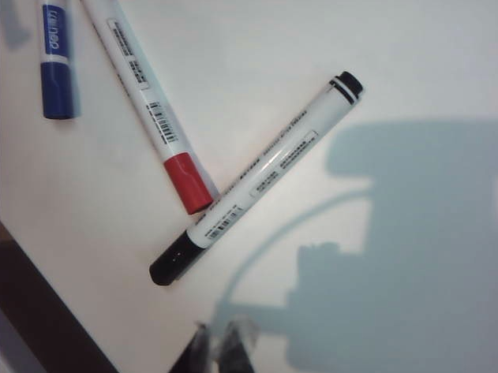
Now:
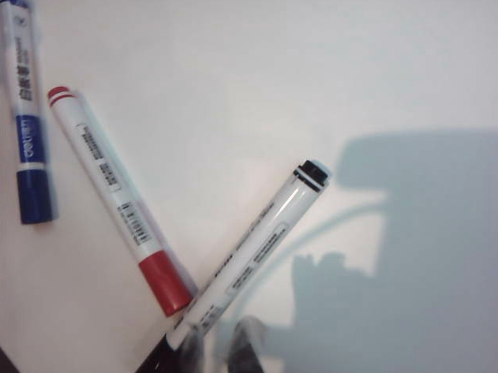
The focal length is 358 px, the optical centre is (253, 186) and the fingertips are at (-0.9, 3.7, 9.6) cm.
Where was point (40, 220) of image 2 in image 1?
[63, 115]
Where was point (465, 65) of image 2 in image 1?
out of view
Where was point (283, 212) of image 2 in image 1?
[315, 121]
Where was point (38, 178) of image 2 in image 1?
[62, 72]
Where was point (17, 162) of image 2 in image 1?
[42, 53]
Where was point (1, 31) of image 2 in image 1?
out of view
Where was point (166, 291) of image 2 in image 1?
[190, 190]
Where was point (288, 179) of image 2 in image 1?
[322, 89]
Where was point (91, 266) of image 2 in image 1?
[112, 165]
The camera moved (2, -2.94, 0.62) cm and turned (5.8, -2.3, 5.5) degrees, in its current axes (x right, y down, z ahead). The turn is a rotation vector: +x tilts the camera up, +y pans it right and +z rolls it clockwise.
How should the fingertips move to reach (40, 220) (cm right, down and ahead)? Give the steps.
Match in image 1: (63, 115)
Lens distortion: small
With the camera's turn undone = (63, 115) rotated by (-5.8, 2.3, -5.5) degrees = (79, 170)
Shift in y = 170 − 220 = -50 px
Pixels from centre = 170 − 186 = -16 px
Depth = (focal length × move down − pixels from centre × move ahead) / shift = (358 × (-2.94) − (-16) × 0.62) / (-50) = (-1052.52 − (-9.92)) / (-50) = -1042.6 / (-50) = 20.9 cm
Right of the camera ≈ -12.3 cm
Down from the camera ≈ 2.0 cm
Offset = (right, down, depth) − fingertips = (-12.3, 2.0, 20.9) − (-0.9, 3.7, 9.6) = (-11.4, -1.7, 11.3) cm
Between the fingers? no
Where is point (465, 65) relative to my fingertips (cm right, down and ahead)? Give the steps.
Match in image 1: out of view, so can't triangulate
Depth ≈ 16.1 cm
Right of the camera = (x − centre x) × depth / focal length = (465 − 253) × 16.1 / 358 = 9.5 cm
Down from the camera = (y − centre y) × depth / focal length = (65 − 186) × 16.1 / 358 = -5.4 cm
Offset = (right, down, depth) − fingertips = (9.5, -5.4, 16.1) − (-0.9, 3.7, 9.6) = (10.4, -9.1, 6.5) cm
Between the fingers? no
